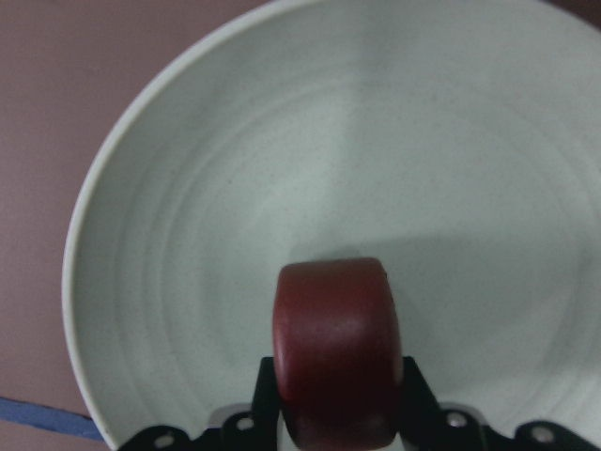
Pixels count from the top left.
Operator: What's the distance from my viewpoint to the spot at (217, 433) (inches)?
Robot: The camera is 4.5 in from the spot at (217, 433).
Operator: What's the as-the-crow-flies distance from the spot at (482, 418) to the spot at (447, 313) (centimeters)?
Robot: Approximately 4.5 cm.
